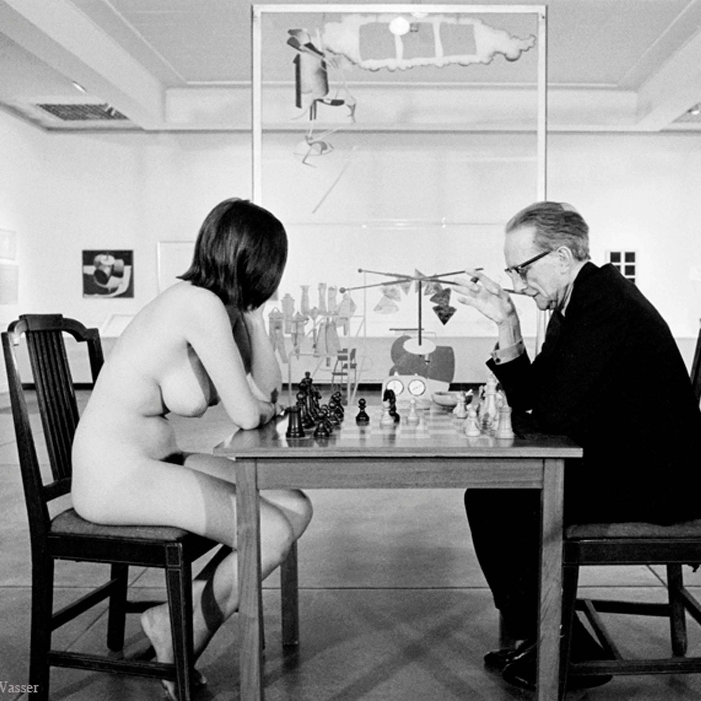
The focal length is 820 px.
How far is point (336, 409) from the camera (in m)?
2.193
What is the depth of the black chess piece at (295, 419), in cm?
190.6
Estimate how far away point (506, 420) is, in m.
1.912
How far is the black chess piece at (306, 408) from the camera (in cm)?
201.8
